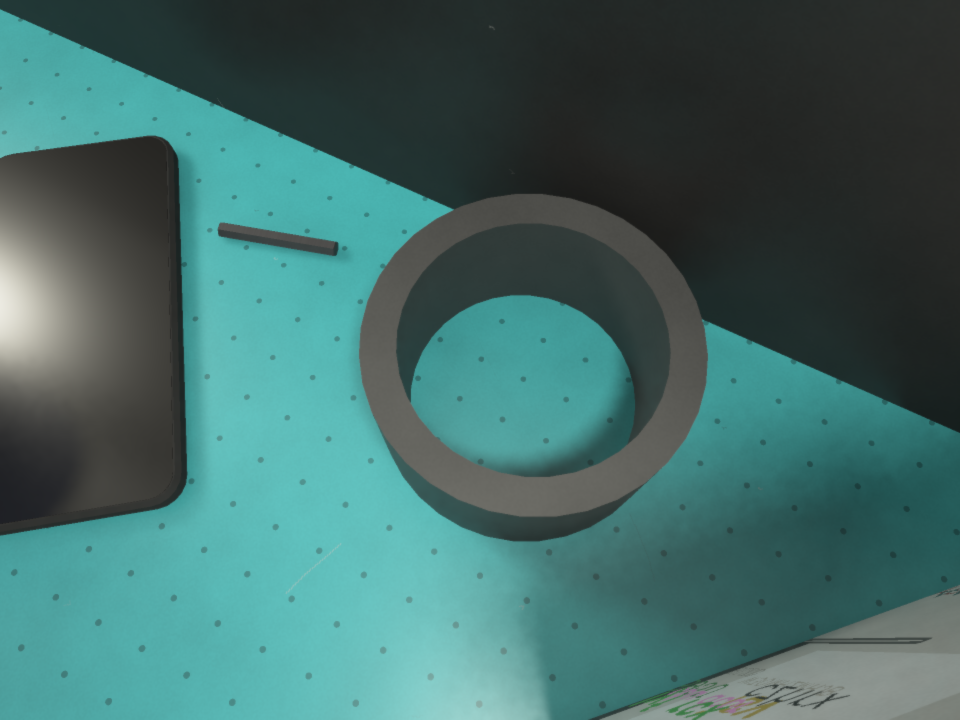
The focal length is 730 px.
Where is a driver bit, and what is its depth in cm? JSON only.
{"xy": [278, 239], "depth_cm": 26.2}
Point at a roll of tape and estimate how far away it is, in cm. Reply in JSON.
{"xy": [561, 270], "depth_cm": 23.9}
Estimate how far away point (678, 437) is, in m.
0.192
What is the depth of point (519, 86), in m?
0.198
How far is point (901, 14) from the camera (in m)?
0.134
